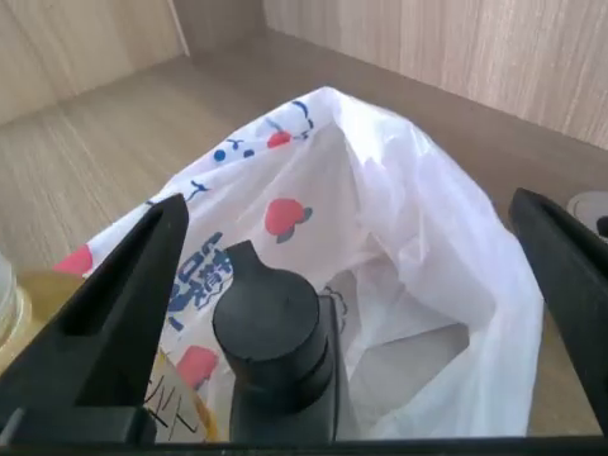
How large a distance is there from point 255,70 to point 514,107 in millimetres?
360

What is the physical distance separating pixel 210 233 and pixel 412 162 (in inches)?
4.45

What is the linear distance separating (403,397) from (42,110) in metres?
0.586

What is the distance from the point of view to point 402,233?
237 mm

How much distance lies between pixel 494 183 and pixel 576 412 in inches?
7.69

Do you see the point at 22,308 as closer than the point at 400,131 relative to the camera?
Yes

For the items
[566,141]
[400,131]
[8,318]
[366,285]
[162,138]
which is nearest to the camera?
[8,318]

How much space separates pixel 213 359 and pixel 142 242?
16.9 centimetres

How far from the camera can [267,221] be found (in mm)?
242

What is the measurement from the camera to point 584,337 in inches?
3.38

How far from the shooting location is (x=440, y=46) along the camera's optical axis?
0.427m

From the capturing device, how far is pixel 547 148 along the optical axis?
0.366 m

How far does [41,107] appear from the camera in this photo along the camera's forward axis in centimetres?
56.3

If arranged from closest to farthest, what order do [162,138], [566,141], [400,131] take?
[400,131]
[566,141]
[162,138]

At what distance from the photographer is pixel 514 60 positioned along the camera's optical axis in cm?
36.8

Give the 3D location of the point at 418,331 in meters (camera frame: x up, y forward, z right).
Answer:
(-0.062, 0.248, 0.070)

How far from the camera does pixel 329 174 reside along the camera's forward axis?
245 mm

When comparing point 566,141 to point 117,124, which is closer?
point 566,141

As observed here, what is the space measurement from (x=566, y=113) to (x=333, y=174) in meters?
0.244

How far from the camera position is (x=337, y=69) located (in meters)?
0.551

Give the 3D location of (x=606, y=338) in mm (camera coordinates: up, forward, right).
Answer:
(-22, 79, 59)

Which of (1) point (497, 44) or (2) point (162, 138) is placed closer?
(1) point (497, 44)

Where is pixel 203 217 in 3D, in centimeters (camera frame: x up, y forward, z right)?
(0.6, 21.3, -5.1)
